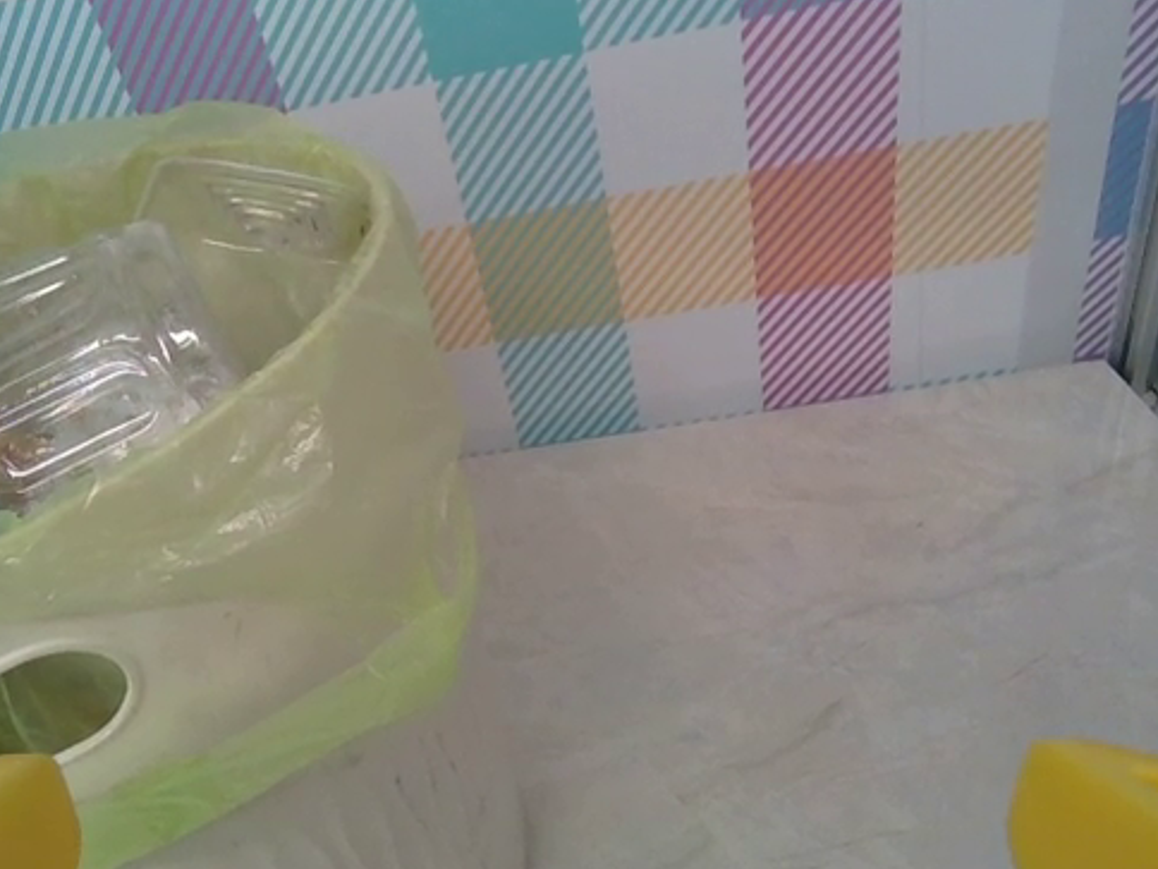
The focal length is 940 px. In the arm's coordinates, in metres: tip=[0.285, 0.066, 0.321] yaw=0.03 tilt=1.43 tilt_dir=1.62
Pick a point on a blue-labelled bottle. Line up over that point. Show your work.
Blue-labelled bottle: at (32, 379)
Spot straight below the gripper: below the image
Gap right in the image ≈ -0.171 m
Gap up in the image ≈ 0.205 m
Image right, in the arm's axes = (cos(yaw), sin(yaw)) = (cos(0.03), sin(0.03)) = (1.000, 0.030)
Image up, in the arm's axes = (-sin(yaw), cos(yaw)) = (-0.030, 1.000)
Move = gap right × image right + gap up × image up = -0.171 × (1.000, 0.030) + 0.205 × (-0.030, 1.000) = (-0.177, 0.200) m
Target = tip + move = (0.285, 0.066) + (-0.177, 0.200) = (0.108, 0.266) m
Distance to move = √((-0.177)² + 0.200²) = 0.267 m
Lined up already (within 0.02 m)? 0.267 ≥ 0.02, so no
